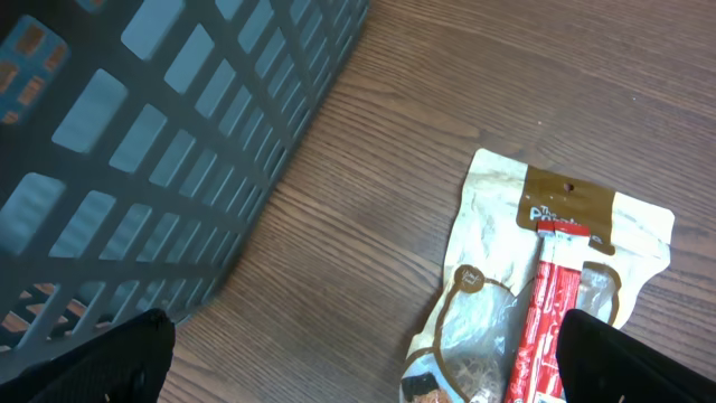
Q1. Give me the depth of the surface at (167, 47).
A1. 12.3 centimetres

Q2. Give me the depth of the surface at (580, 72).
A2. 31.6 centimetres

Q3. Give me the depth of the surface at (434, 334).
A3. 26.6 centimetres

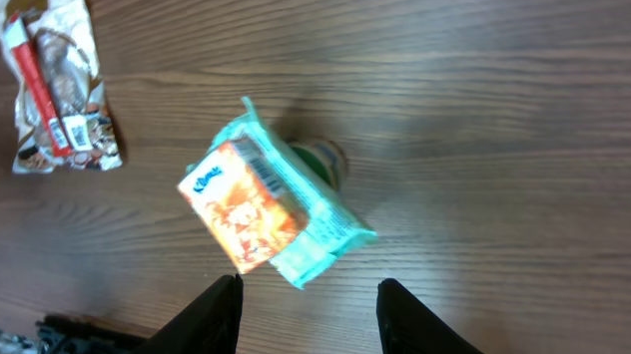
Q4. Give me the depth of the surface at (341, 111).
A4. 29.9 centimetres

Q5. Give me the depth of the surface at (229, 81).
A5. 32.4 centimetres

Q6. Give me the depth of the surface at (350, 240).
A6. 21.8 centimetres

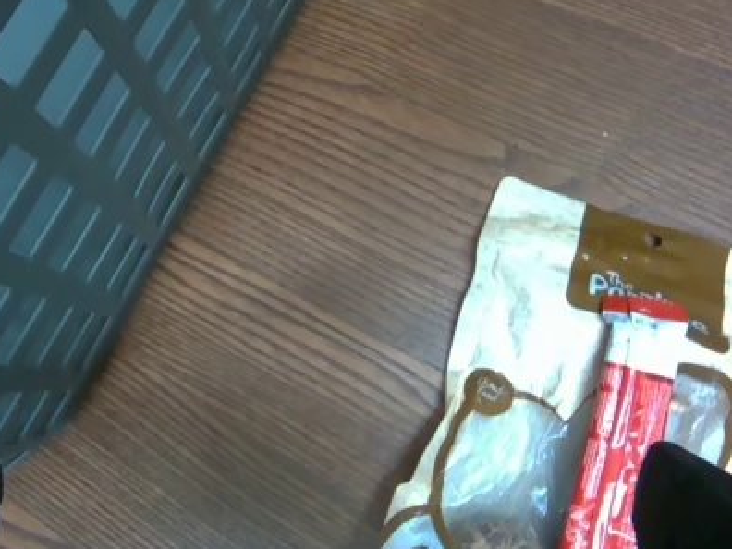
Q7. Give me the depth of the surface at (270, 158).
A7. 32.2 centimetres

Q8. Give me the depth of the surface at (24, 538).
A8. 28.4 centimetres

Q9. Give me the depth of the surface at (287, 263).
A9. 31.0 centimetres

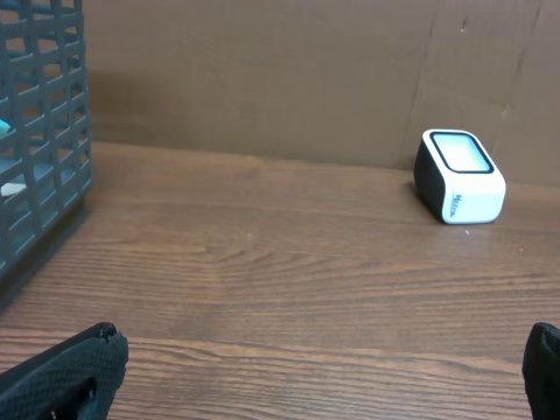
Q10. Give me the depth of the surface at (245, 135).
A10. 62.6 centimetres

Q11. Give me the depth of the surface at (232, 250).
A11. 40.5 centimetres

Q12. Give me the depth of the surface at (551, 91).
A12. 53.6 centimetres

